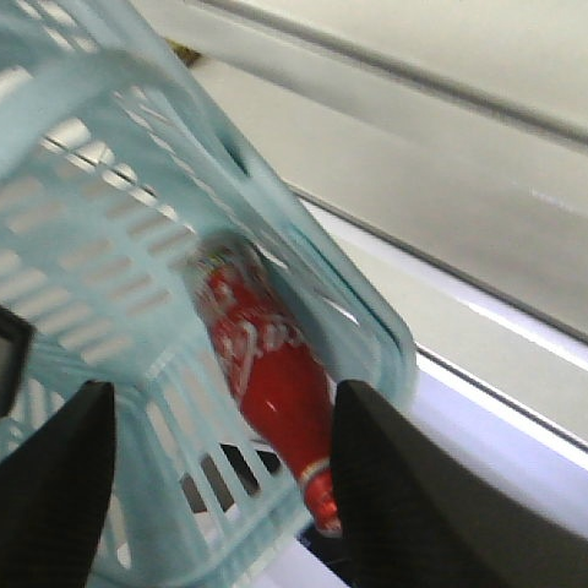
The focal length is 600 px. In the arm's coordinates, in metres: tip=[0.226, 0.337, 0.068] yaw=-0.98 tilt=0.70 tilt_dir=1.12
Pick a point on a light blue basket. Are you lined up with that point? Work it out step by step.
Light blue basket: pixel (30, 143)
Going straight down, the gripper lands at: (342, 420)
Offset right in the image ≈ -0.026 m
Offset up in the image ≈ 0.050 m
Image right, in the arm's axes = (cos(yaw), sin(yaw)) = (cos(-0.98), sin(-0.98)) = (0.557, -0.830)
Image up, in the arm's axes = (-sin(yaw), cos(yaw)) = (0.830, 0.557)
Move = offset right × image right + offset up × image up = -0.026 × (0.557, -0.830) + 0.050 × (0.830, 0.557) = (0.027, 0.049) m
Goal = tip + move = (0.226, 0.337) + (0.027, 0.049) = (0.253, 0.386) m
Distance to move = √(0.027² + 0.049²) = 0.056 m
Lined up (within 0.02 m)? 0.056 ≥ 0.02, so no
